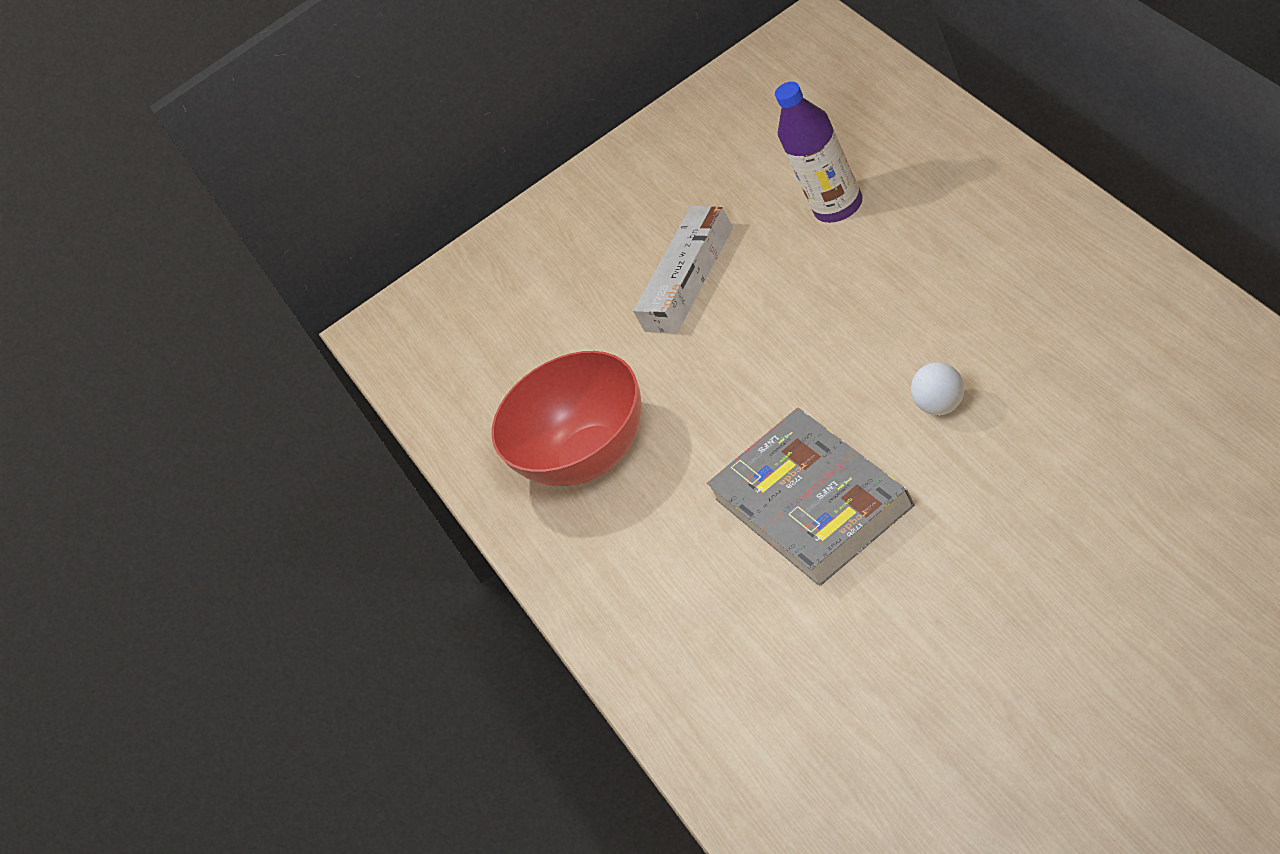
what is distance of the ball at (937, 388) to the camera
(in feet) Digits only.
8.2

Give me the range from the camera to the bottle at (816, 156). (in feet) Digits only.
9.0

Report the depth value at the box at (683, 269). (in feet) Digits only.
9.2

